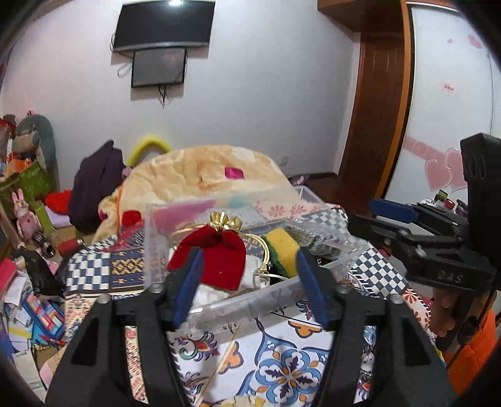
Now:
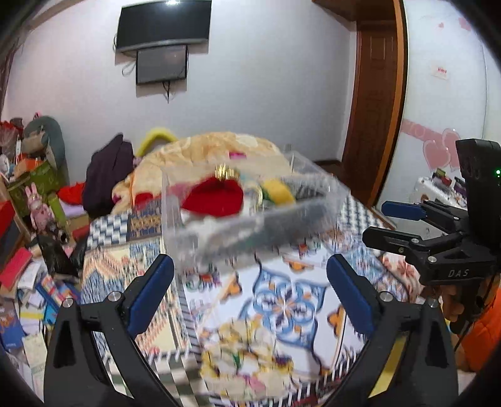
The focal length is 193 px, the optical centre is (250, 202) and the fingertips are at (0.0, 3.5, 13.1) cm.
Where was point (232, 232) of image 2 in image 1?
[231, 298]
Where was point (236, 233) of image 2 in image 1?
[236, 299]
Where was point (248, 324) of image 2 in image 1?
[251, 401]
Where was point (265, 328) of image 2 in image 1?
[269, 401]
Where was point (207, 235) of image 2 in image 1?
[201, 305]
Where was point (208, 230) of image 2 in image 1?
[203, 302]
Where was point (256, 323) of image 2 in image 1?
[261, 400]
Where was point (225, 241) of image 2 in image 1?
[223, 308]
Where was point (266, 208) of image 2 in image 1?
[272, 271]
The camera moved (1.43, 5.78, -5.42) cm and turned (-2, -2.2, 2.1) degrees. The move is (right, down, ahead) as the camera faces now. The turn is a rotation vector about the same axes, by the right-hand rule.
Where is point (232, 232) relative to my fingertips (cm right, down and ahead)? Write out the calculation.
In image 1: (231, 298)
Lens distortion: too large to triangulate
Depth by eye ≈ 21.2 cm
Right of the camera = (x - centre x) · depth / focal length = (232 - 250) · 21.2 / 193 = -2.0 cm
Down from the camera = (y - centre y) · depth / focal length = (232 - 202) · 21.2 / 193 = 3.3 cm
From the fingertips = (right, down, depth) - fingertips = (-2.0, 3.3, 21.2) - (0.0, 3.5, 13.1) = (-2.0, -0.2, 8.1) cm
If I closed now, would that point be between the fingertips? no
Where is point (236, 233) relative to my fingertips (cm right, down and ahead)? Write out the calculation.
In image 1: (236, 299)
Lens distortion: too large to triangulate
Depth by eye ≈ 21.7 cm
Right of the camera = (x - centre x) · depth / focal length = (236 - 250) · 21.7 / 193 = -1.6 cm
Down from the camera = (y - centre y) · depth / focal length = (233 - 202) · 21.7 / 193 = 3.5 cm
From the fingertips = (right, down, depth) - fingertips = (-1.6, 3.5, 21.7) - (0.0, 3.5, 13.1) = (-1.6, 0.0, 8.6) cm
If I closed now, would that point be between the fingertips? no
